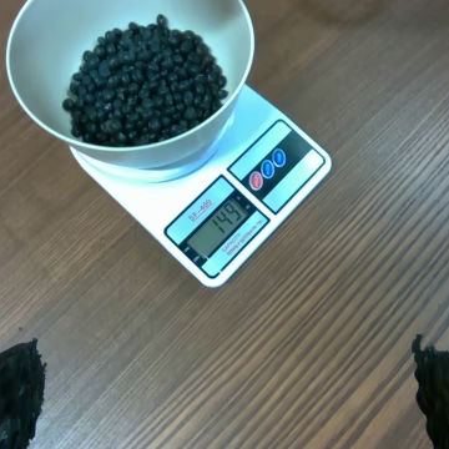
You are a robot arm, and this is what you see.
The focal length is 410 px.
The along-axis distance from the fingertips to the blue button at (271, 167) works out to 25.3cm.
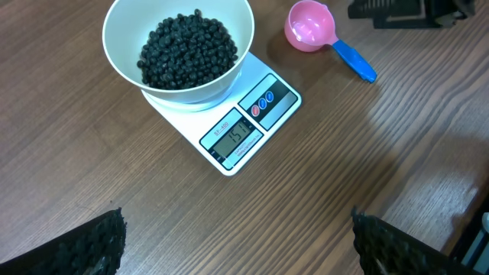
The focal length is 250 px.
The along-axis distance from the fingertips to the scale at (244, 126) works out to 23.0cm.
